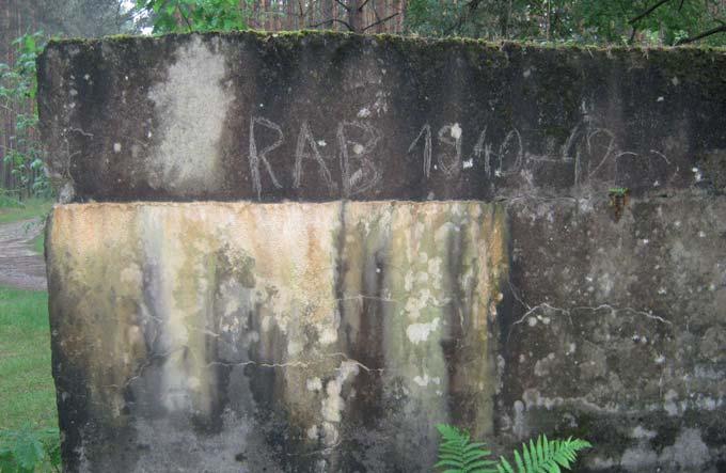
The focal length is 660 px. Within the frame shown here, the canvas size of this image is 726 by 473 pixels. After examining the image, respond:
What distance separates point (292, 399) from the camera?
2979mm

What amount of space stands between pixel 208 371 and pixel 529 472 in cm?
143

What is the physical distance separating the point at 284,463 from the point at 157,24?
4.00 meters

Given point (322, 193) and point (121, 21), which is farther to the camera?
point (121, 21)

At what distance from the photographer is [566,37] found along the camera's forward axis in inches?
317

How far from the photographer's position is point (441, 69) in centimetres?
296

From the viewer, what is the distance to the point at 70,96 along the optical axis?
110 inches

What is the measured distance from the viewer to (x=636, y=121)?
3.07m

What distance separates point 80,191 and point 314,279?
1085mm

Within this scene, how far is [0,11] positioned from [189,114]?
23.5 metres

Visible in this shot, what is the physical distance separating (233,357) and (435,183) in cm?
120

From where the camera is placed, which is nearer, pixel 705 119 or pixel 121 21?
pixel 705 119

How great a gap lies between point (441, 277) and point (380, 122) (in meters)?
0.75

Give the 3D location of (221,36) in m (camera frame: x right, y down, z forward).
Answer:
(-0.61, -0.86, 2.84)

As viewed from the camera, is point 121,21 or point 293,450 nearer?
point 293,450

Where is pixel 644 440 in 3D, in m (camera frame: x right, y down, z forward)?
(1.35, 0.98, 3.17)

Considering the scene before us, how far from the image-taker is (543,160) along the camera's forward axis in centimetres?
306

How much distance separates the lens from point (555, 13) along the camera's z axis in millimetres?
7922

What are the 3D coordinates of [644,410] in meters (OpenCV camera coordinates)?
(1.35, 0.83, 3.16)

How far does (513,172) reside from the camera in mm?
3047

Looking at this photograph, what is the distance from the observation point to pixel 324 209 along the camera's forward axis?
9.61ft
